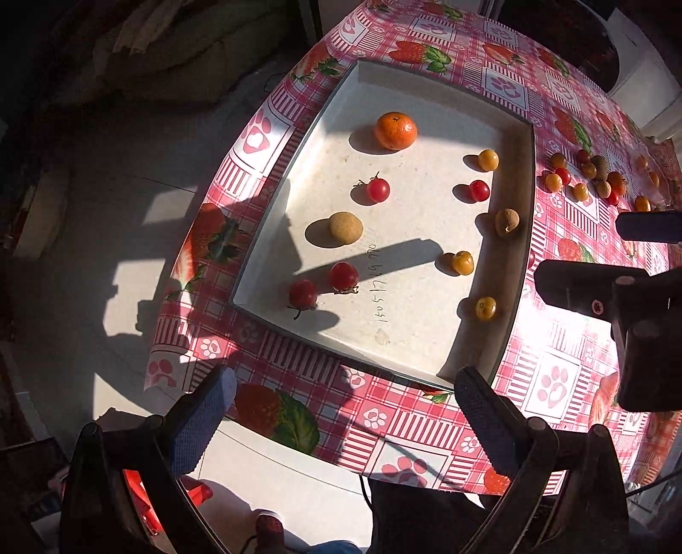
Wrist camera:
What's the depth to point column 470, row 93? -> 0.203 metres.
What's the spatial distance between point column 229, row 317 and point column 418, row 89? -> 0.318 metres.
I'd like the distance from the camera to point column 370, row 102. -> 0.239 metres.
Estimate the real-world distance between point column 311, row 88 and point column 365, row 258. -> 0.212 metres.
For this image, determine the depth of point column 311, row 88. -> 0.234 metres.
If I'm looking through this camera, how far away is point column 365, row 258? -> 0.219 metres.
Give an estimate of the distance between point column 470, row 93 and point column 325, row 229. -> 0.227 metres.
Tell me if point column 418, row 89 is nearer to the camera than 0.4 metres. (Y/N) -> Y.
